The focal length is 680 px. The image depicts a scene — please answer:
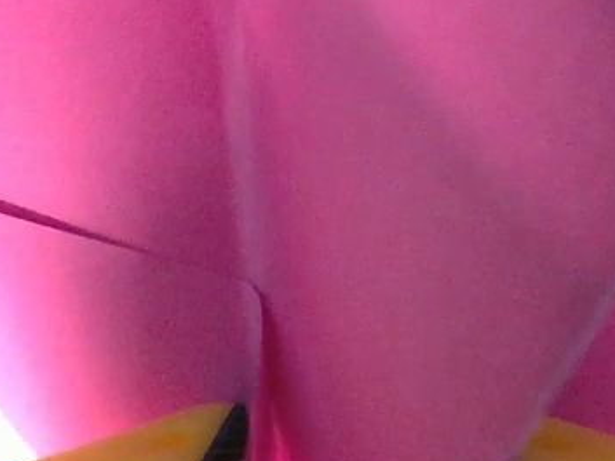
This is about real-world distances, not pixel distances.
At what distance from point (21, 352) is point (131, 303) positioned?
0.71 inches

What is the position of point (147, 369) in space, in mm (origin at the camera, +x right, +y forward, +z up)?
(-21, 94, -19)

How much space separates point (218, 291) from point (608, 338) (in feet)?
0.162

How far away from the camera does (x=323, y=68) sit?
76 millimetres

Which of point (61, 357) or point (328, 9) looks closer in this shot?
point (328, 9)

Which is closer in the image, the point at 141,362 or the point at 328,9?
the point at 328,9

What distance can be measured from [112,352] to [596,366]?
0.063m

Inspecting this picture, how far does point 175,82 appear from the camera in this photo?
81 millimetres

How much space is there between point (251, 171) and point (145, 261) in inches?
0.73

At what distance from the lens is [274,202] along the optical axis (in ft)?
0.278

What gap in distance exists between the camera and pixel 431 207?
7.9 cm

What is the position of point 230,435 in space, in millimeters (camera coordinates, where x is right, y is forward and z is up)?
(-9, 87, -25)

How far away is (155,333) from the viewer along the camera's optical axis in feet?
0.303

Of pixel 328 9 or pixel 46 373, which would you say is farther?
pixel 46 373

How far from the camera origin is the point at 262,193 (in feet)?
0.279

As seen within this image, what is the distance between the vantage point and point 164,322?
92 mm

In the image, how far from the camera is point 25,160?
8.5 cm

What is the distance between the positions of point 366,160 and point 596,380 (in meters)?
0.041

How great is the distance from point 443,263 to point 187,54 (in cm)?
3.9

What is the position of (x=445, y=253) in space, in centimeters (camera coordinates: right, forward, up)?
(1.6, 8.0, -0.3)

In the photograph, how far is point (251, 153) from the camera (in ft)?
0.274
